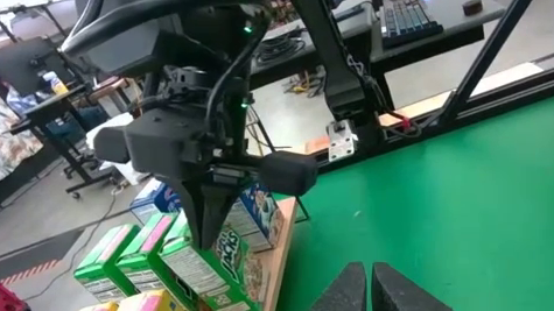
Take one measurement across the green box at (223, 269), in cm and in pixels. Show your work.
Physical size ≈ 12.7 cm
Endpoints: (175, 223), (261, 306)
Size in pixels = sqrt((261 - 175)^2 + (306 - 223)^2) = 120 px
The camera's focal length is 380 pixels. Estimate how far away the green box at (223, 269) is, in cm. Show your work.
Distance = focal length * physical size / size in pixels = 380 * 12.7 / 120 = 40.2 cm
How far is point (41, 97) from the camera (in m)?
3.383
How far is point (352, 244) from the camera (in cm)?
52.7
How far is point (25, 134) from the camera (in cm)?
493.2
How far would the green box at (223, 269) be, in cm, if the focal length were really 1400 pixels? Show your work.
Distance = focal length * physical size / size in pixels = 1400 * 12.7 / 120 = 148.2 cm
